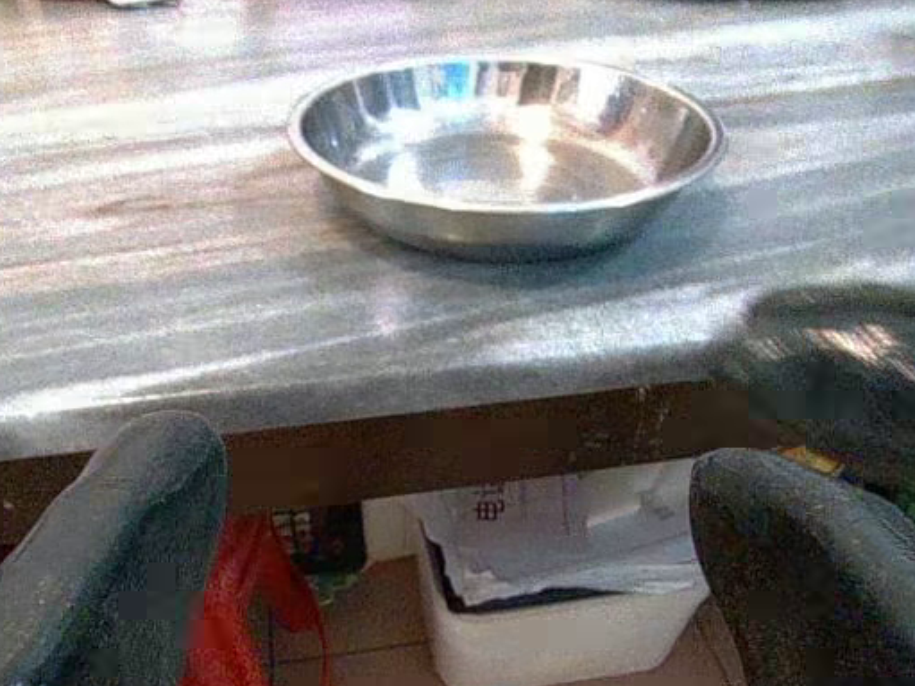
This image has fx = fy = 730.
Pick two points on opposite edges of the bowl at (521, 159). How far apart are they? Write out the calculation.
Physical span ≈ 13.9 cm
Edges: (305, 159), (718, 159)
Span in pixels = 718 - 305 = 413 px
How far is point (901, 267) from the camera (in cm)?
23.3
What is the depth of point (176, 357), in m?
0.21
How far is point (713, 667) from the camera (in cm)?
92.0
